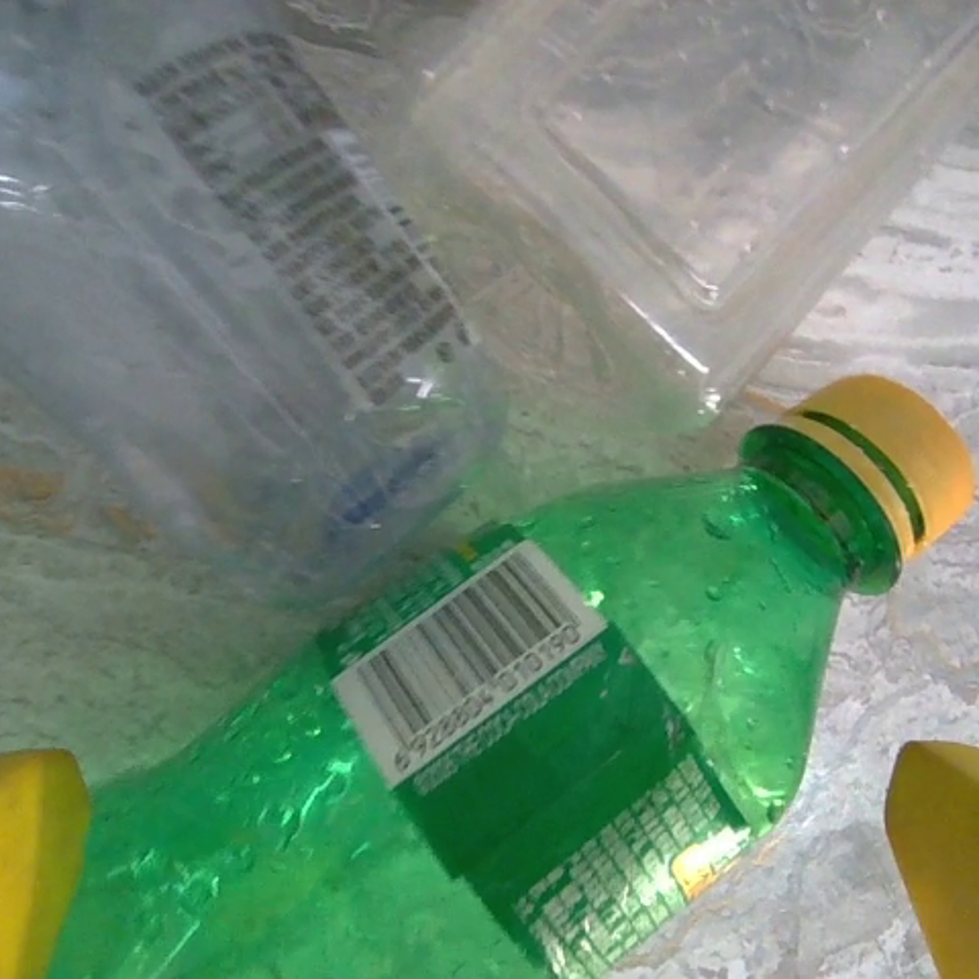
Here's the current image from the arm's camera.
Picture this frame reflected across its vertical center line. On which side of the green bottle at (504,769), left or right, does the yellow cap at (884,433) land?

Left.

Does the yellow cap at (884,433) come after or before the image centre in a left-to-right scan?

After.

